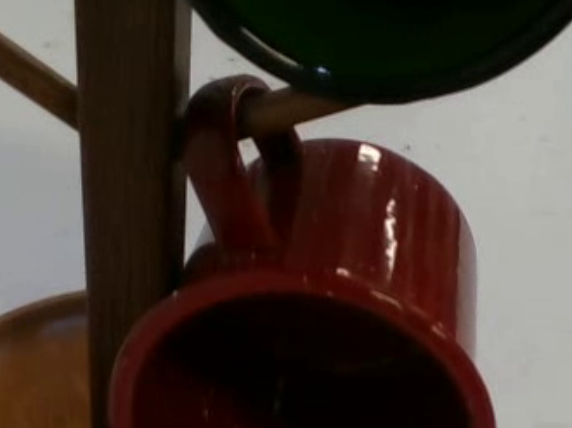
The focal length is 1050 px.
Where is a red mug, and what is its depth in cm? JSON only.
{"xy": [307, 356], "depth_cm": 36.2}
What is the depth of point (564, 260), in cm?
48.5
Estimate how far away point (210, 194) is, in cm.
25.6
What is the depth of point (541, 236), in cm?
49.8
